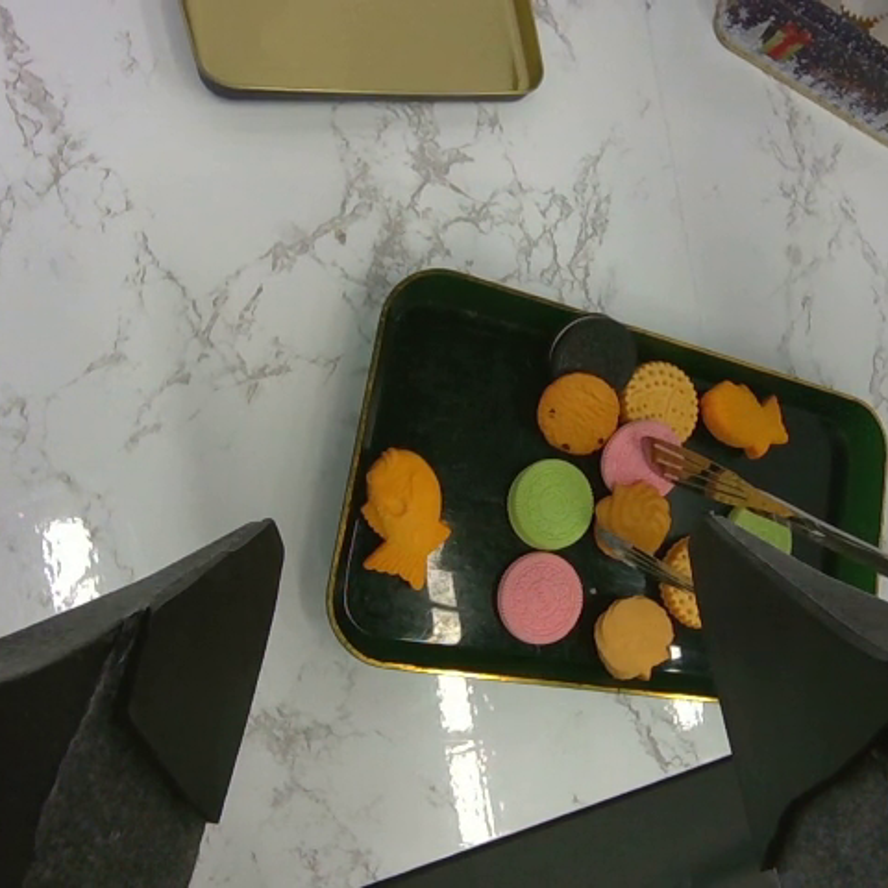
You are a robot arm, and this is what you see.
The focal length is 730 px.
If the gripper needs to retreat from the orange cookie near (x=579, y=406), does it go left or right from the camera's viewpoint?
left

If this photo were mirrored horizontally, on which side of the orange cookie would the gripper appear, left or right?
right

